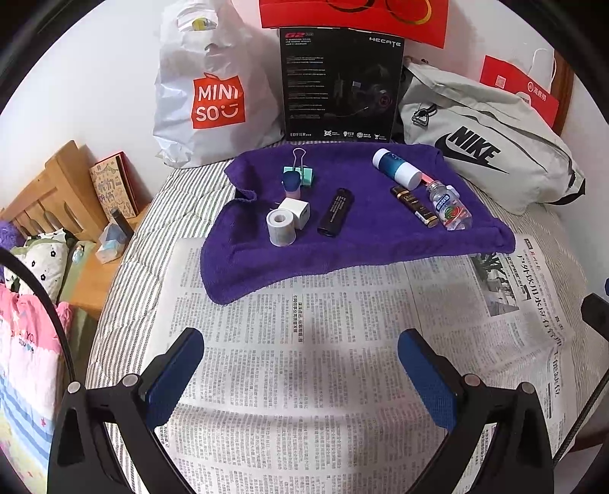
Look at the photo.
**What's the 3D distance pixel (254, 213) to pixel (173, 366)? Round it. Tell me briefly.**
9 in

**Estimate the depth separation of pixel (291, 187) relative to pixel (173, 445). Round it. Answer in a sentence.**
Pixel (291, 187) sits 5 in further back.

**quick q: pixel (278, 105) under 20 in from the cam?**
Yes

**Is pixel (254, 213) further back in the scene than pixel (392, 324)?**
Yes

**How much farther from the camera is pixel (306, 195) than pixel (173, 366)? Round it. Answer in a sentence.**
Pixel (306, 195) is 9 in farther back.

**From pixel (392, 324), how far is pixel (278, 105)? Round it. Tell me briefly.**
Roughly 16 in in a straight line.

